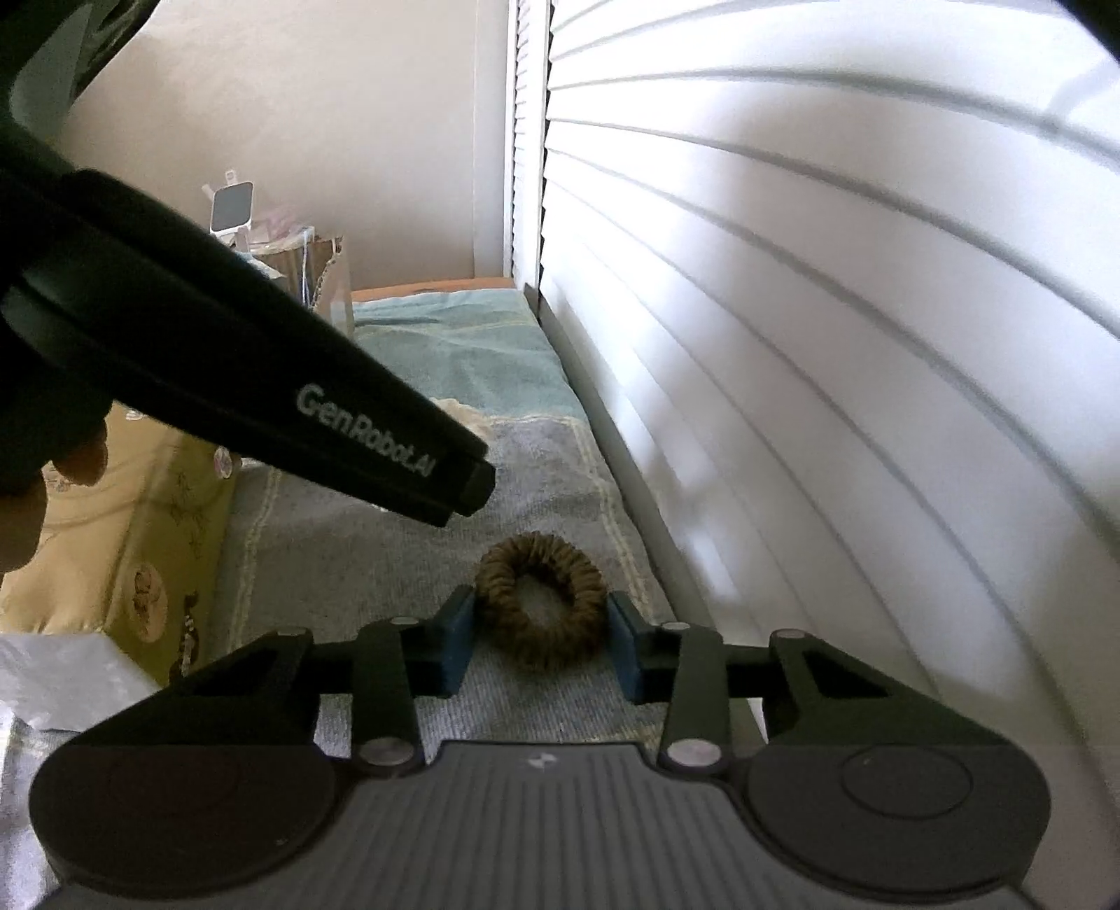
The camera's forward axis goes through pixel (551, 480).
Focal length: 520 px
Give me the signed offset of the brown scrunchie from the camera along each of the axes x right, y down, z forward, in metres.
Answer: (0.007, 0.047, 0.148)
